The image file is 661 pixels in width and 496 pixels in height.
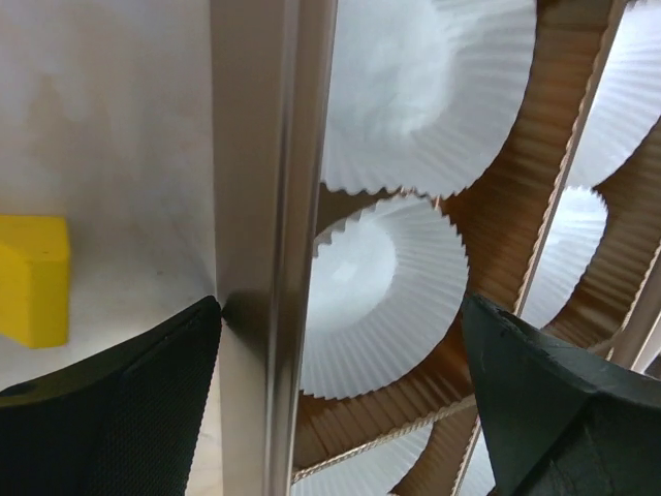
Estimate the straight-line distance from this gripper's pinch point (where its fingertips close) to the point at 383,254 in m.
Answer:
0.023

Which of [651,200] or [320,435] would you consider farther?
[651,200]

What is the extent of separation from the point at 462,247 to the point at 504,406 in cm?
6.3

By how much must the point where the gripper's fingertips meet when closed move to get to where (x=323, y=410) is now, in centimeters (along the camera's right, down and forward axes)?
(-0.6, 3.9, 1.2)

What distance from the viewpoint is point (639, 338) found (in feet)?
0.705

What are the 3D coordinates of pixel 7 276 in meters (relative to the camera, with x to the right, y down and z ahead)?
(-0.075, 0.007, 0.105)

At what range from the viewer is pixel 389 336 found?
169 mm

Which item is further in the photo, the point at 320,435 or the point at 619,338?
the point at 619,338

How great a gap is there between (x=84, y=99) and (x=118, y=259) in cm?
4.6

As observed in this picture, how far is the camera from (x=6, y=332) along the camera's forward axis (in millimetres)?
109

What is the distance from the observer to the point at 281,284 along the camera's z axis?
0.100m

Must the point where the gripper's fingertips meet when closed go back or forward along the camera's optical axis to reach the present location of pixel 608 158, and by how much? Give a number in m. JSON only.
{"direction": "forward", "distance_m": 0.037}

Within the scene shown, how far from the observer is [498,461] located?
0.369 ft

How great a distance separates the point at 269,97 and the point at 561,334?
195 mm

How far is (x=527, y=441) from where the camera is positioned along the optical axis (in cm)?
9.5

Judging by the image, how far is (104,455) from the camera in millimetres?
76

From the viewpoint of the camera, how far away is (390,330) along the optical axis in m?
0.169

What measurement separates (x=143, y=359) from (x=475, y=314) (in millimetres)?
90

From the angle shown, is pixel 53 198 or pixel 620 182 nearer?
pixel 53 198

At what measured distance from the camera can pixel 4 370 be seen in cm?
13.2

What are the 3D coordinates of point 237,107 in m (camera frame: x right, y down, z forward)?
(-0.022, -0.033, 0.107)

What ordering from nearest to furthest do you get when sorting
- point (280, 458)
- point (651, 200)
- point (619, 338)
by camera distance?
point (280, 458) < point (651, 200) < point (619, 338)

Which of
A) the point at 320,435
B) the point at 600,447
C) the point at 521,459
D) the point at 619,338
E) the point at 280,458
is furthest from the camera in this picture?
the point at 619,338

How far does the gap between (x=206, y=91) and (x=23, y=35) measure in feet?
0.138

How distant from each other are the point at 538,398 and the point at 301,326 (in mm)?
54

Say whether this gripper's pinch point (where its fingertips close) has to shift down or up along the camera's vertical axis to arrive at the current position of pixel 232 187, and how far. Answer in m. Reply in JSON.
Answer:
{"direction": "up", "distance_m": 0.035}

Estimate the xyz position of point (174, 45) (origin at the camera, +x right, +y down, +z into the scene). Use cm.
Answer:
(-4.0, -5.2, 11.6)
